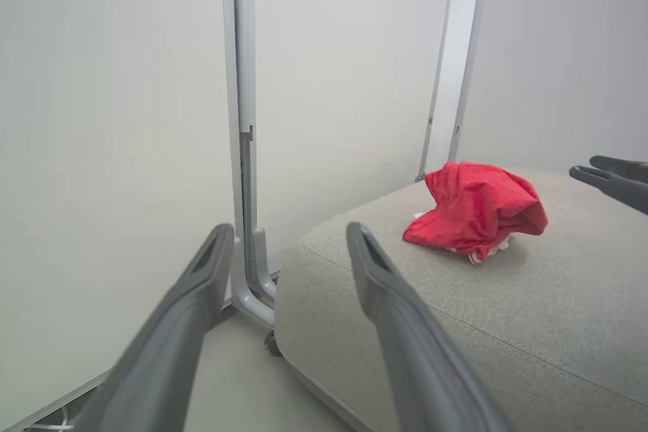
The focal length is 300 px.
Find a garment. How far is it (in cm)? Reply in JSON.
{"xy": [476, 207], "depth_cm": 37.0}
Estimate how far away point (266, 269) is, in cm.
82.4
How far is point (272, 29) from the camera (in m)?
0.65
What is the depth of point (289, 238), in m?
0.89
